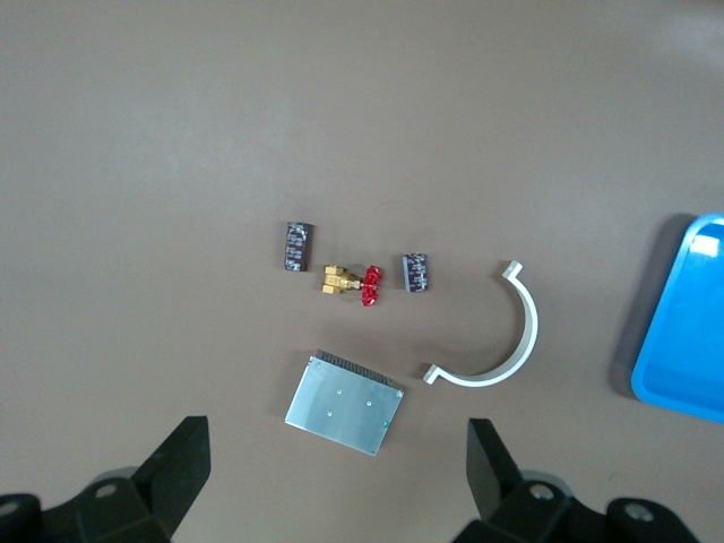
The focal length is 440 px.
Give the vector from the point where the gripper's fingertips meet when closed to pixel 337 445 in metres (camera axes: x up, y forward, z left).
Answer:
(-0.176, 0.453, 0.029)

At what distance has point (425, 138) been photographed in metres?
0.563

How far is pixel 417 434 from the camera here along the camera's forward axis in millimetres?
617

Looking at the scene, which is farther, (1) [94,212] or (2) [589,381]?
(2) [589,381]

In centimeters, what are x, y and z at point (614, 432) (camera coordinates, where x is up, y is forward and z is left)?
(-22.4, 62.3, -35.7)

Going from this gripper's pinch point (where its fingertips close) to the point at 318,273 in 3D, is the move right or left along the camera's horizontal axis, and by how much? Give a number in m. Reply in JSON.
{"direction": "left", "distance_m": 0.052}

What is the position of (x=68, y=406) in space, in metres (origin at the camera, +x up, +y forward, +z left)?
(-0.181, 0.602, 0.412)

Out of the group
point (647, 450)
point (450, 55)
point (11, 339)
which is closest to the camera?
point (450, 55)

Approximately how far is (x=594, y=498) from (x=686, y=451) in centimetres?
14.7

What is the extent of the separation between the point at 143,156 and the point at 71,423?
0.383 m

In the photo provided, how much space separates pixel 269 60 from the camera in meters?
0.546

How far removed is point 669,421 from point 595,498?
15.3 centimetres

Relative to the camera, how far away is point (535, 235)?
0.582 metres

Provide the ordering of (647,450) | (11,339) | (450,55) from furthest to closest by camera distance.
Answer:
(647,450)
(11,339)
(450,55)

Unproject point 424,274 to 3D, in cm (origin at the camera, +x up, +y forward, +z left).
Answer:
(0.2, 56.1, -7.6)

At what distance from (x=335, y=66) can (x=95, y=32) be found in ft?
0.979

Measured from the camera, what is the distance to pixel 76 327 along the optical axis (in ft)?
1.928

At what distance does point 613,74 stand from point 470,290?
331 millimetres

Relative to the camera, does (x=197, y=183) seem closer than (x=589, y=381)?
Yes

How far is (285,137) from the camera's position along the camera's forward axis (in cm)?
56.0

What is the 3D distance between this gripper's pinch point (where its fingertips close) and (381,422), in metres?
0.430

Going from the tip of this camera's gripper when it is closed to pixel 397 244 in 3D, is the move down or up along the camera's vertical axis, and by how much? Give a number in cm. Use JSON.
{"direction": "up", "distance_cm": 10.4}

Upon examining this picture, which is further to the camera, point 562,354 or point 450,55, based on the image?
point 562,354

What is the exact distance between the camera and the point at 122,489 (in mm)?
105

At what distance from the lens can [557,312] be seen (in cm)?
59.7

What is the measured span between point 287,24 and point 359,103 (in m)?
0.129

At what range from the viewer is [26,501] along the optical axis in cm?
9.9
